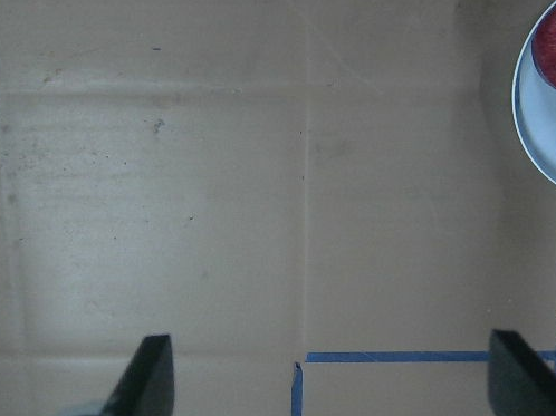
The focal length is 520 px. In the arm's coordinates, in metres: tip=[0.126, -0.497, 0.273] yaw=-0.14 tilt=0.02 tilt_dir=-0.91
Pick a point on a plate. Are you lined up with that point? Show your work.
Plate: at (546, 114)
Spot straight below the gripper: (301, 190)
Gap right in the image ≈ 0.197 m
Gap up in the image ≈ 0.060 m
Image right, in the arm's axes = (cos(yaw), sin(yaw)) = (cos(-0.14), sin(-0.14)) = (0.990, -0.140)
Image up, in the arm's axes = (-sin(yaw), cos(yaw)) = (0.140, 0.990)
Move = gap right × image right + gap up × image up = 0.197 × (0.990, -0.140) + 0.060 × (0.140, 0.990) = (0.203, 0.032) m
Goal = tip + move = (0.126, -0.497) + (0.203, 0.032) = (0.329, -0.465) m
Length of the move = √(0.203² + 0.032²) = 0.206 m
Lined up (within 0.02 m)? 0.206 ≥ 0.02, so no
